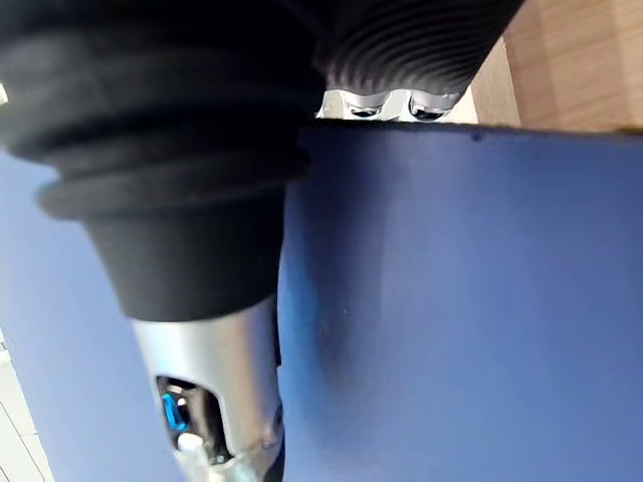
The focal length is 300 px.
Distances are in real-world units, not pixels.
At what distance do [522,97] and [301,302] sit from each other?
555 millimetres

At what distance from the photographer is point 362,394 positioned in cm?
10.6

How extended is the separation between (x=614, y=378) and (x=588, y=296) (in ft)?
0.08

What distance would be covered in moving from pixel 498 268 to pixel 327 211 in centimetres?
5.0

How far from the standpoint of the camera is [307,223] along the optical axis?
0.298ft

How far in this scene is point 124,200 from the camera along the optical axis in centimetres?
5.0

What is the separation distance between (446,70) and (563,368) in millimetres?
92

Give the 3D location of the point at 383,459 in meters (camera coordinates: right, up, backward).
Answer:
(0.027, -0.078, -0.114)

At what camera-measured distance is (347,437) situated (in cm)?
11.4

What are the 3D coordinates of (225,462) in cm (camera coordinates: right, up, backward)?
(-2.0, -4.9, -7.0)

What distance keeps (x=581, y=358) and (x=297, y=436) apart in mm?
96

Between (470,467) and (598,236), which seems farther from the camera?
(470,467)

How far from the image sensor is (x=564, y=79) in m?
0.45

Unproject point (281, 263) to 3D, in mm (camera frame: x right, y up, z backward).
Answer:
(-10, -3, -96)

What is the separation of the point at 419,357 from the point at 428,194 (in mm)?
51

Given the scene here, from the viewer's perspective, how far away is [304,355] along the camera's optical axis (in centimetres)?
10.6

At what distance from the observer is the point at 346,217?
0.291 feet

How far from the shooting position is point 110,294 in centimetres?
12.0

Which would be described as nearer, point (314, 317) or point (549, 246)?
point (549, 246)

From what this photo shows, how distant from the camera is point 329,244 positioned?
9.2cm
